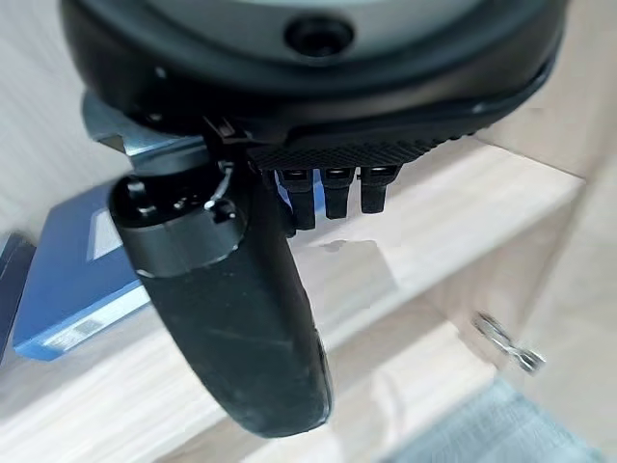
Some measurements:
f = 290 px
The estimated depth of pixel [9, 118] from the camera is 0.275 m.
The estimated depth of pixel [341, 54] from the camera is 0.044 m.
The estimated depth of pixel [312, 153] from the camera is 0.064 m.
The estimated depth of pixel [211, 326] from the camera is 0.059 m.
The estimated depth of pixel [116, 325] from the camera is 0.211 m.
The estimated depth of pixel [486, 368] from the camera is 0.440 m.
